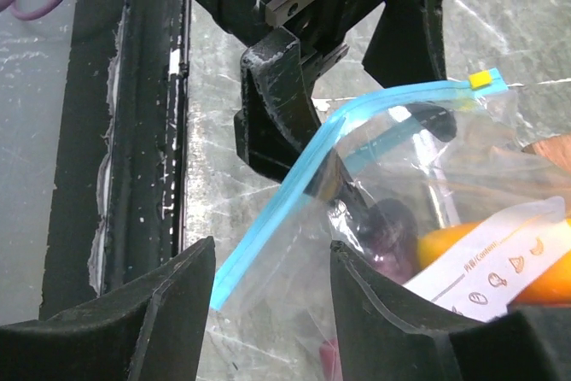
If a divider were set up midway between the white label located at (492, 264) and the blue zip strip located at (351, 115), which compartment would the blue zip strip located at (351, 115) end up in, from the camera's view: left or right? -> left
Is the white label located at (492, 264) more or less of a hazard to an arm working on the left side of the view than to one on the right? -> less
